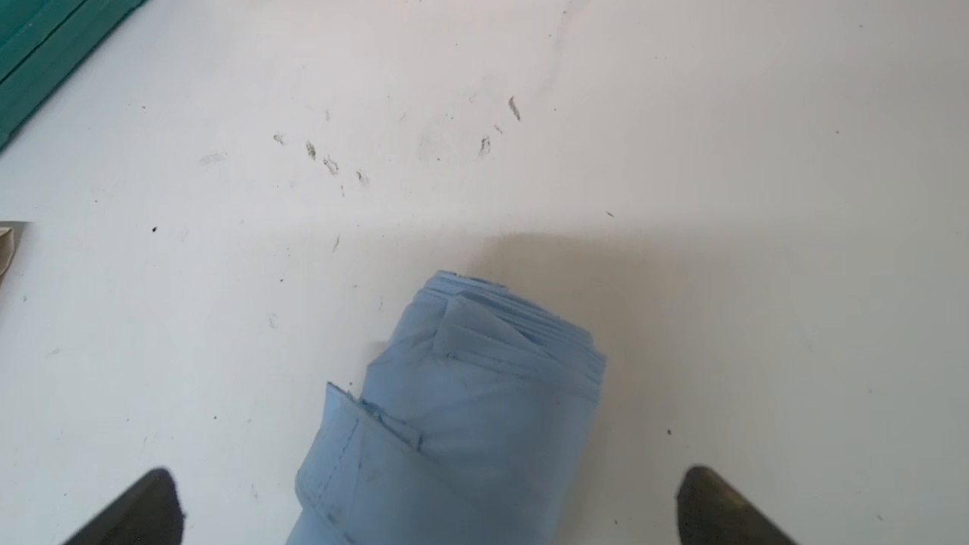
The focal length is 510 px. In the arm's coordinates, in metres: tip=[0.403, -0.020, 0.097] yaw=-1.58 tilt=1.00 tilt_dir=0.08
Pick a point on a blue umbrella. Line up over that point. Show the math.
Blue umbrella: pixel (455, 435)
Where the gripper would land: (447, 508)
Offset right in the image ≈ 0.003 m
Offset up in the image ≈ 0.017 m
Image right, in the arm's axes = (cos(yaw), sin(yaw)) = (cos(-1.58), sin(-1.58)) = (-0.009, -1.000)
Image up, in the arm's axes = (-sin(yaw), cos(yaw)) = (1.000, -0.009)
Move = offset right × image right + offset up × image up = 0.003 × (-0.009, -1.000) + 0.017 × (1.000, -0.009) = (0.017, -0.003) m
Target = tip + move = (0.403, -0.020) + (0.017, -0.003) = (0.420, -0.023) m
Distance to move = √(0.017² + (-0.003)²) = 0.017 m
Lined up before moving (within 0.02 m)? 0.017 < 0.02, so yes
